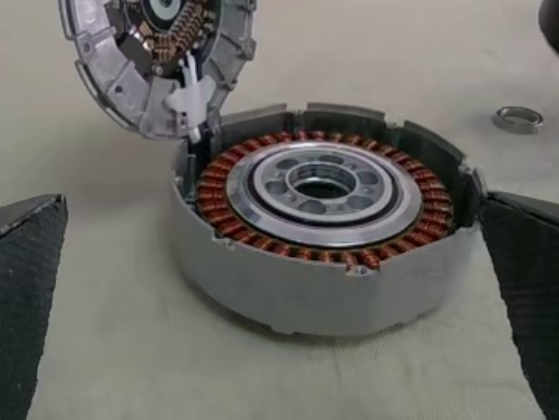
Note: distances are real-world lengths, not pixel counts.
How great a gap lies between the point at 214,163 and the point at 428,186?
62mm

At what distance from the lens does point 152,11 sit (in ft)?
0.546

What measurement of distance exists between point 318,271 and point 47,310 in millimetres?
63

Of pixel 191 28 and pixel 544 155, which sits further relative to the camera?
pixel 544 155

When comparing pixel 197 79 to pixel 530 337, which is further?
pixel 197 79

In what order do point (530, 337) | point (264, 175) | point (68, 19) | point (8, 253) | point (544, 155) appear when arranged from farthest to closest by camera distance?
point (544, 155)
point (264, 175)
point (68, 19)
point (530, 337)
point (8, 253)

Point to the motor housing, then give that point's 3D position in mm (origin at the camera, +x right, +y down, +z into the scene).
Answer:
(330, 211), at (13, 0, 164)

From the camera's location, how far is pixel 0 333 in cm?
7.1

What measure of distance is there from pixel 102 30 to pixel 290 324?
0.087 meters

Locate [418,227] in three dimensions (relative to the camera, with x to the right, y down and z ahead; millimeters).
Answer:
(36, 4, 164)

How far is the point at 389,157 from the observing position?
0.632 feet

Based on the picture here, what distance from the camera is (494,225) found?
0.104 m

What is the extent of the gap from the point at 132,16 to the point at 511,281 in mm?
116

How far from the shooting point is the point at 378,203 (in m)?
0.168

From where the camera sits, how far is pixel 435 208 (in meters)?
0.172

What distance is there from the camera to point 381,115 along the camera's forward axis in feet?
0.659

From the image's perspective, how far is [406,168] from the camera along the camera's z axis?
0.614 ft

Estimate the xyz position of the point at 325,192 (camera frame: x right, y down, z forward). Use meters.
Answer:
(0.014, -0.005, 0.187)
